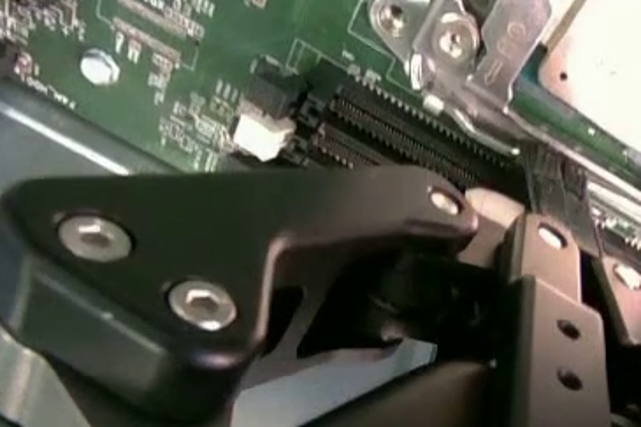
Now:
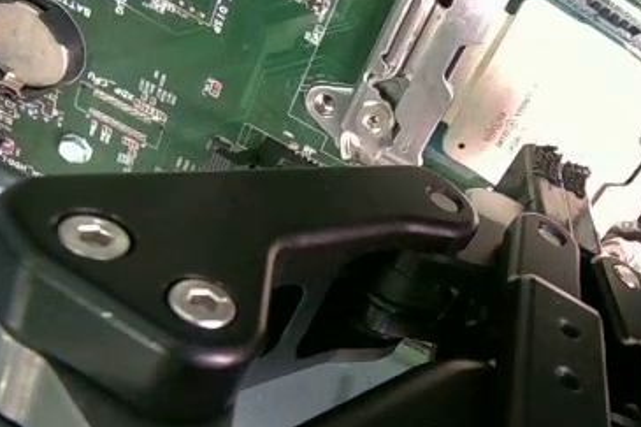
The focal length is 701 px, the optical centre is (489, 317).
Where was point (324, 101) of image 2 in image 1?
[392, 14]
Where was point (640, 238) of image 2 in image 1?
out of view
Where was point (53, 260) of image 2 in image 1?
on the gripper
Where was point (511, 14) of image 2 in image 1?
out of view
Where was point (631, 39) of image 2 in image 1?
out of view
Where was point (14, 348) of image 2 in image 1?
on the gripper
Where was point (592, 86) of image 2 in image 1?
out of view
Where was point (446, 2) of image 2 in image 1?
out of view
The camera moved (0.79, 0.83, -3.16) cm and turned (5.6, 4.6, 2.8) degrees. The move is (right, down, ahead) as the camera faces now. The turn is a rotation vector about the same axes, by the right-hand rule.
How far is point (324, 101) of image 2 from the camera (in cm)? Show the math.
In image 1: (392, 14)
Lens distortion: small
With the camera's turn undone = (392, 14) rotated by (-5.6, -4.6, -2.8) degrees = (326, 95)
Disparity in y = 95 - 101 = -6 px, too small to triangulate
Estimated depth: about 17.3 cm
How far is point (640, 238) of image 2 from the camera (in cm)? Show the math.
In image 1: out of view, so can't triangulate
Estimated depth: about 18.4 cm
